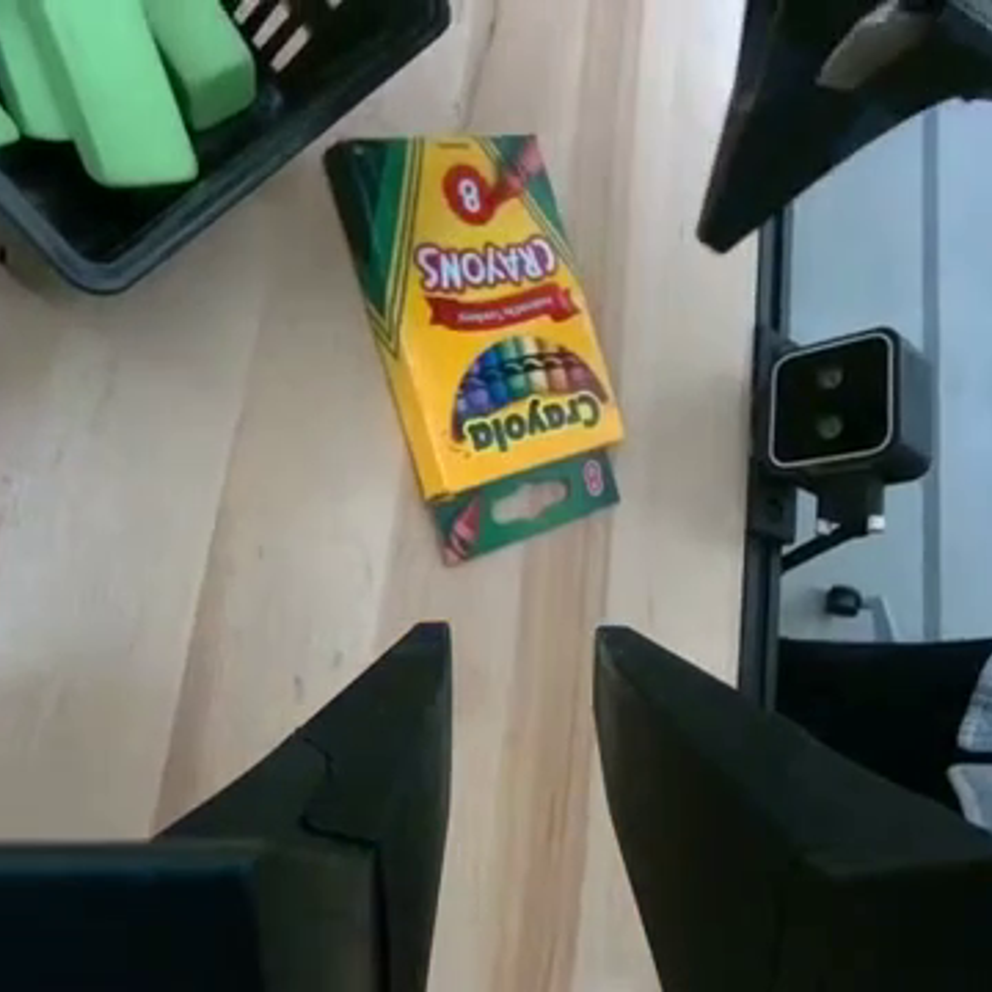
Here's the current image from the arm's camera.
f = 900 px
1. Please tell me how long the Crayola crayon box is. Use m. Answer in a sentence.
That's around 0.115 meters.
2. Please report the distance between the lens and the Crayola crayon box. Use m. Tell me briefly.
Estimated at 0.246 meters.
